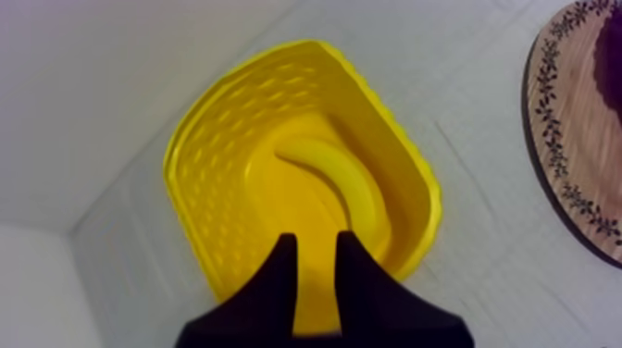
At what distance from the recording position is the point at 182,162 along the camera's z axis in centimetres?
32.1

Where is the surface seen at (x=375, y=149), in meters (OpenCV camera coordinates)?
(0.061, -0.026, 0.335)

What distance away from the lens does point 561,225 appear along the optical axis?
11.16 inches

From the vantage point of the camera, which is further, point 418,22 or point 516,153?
point 418,22

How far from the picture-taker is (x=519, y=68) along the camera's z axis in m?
0.332

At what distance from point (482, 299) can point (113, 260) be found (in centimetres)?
49.0

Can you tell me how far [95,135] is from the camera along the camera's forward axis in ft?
1.403

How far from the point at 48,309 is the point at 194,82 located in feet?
1.361

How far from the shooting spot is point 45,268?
0.450 m

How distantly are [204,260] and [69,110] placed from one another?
28.2 cm

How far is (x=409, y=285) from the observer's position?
1.075 ft

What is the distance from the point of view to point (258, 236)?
1.221ft

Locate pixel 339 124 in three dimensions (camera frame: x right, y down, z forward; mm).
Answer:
(30, -55, 377)

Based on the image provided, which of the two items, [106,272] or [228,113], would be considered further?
[106,272]

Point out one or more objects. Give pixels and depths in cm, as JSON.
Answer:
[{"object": "yellow basket", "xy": [214, 185], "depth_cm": 35.9}]

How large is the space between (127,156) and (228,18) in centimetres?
25.2

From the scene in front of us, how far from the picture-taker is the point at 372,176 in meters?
0.367
